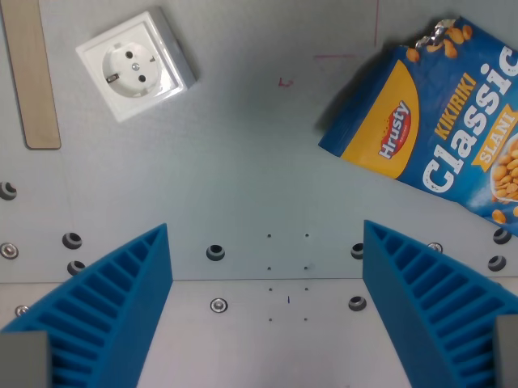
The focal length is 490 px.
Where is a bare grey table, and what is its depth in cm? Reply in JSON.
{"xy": [259, 162], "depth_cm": 55.2}
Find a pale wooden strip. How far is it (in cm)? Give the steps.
Position in the image: (34, 77)
Edges: (13, 77), (48, 71)
Apparent size = sqrt((48 - 13)**2 + (77 - 71)**2) = 36 px
Physical size ~ 3.7 cm
Distance = focal length * physical size / apparent size = 490 * 3.7 / 36 = 50.4 cm
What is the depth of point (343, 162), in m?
0.556
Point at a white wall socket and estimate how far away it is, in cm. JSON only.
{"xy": [136, 63], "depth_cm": 46.0}
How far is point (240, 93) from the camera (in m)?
0.517
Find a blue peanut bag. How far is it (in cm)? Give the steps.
Position in the image: (441, 121)
Edges: (418, 188), (486, 34)
Apparent size = sqrt((486 - 418)**2 + (188 - 34)**2) = 168 px
Physical size ~ 16.7 cm
Distance = focal length * physical size / apparent size = 490 * 16.7 / 168 = 48.7 cm
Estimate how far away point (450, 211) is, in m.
0.589
